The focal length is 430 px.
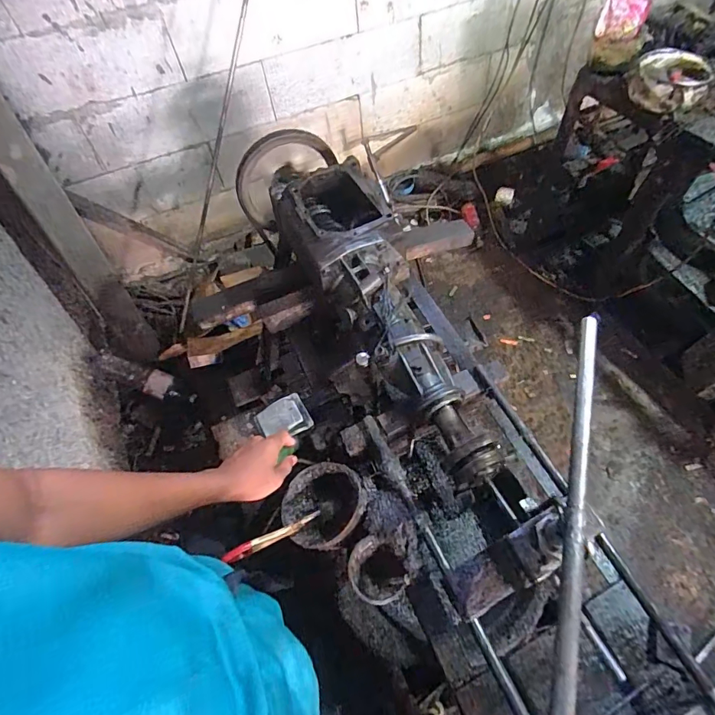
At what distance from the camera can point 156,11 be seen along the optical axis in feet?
4.010

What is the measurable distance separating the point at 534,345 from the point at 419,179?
3.016 ft

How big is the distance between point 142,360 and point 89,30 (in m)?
0.980

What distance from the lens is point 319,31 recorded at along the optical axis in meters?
1.391

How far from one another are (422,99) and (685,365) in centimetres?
137.7

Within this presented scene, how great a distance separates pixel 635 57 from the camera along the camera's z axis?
1.101 m

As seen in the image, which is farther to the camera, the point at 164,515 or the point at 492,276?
the point at 492,276

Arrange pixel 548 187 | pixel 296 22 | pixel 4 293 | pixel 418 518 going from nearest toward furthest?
pixel 418 518
pixel 4 293
pixel 296 22
pixel 548 187

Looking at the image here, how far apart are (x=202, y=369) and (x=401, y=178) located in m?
1.205

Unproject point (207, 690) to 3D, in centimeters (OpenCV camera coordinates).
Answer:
(-10.5, 23.5, 31.8)

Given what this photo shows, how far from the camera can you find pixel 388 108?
5.550 ft

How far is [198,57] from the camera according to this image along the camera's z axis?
1335 mm

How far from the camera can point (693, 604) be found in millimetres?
1122

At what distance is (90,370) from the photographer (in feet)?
4.775

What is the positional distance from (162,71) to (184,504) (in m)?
1.379

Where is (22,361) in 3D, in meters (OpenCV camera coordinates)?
(-0.831, 0.009, 1.114)

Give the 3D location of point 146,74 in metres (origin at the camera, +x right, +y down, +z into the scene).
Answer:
(-0.638, -0.861, 1.319)

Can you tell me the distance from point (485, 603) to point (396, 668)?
56.3 cm

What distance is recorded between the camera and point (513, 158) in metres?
2.001

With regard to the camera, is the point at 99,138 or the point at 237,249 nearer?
the point at 99,138

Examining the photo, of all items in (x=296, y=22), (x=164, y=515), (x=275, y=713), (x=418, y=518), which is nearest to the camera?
(x=275, y=713)

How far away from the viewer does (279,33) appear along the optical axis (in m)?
1.370

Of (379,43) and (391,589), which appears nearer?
(391,589)
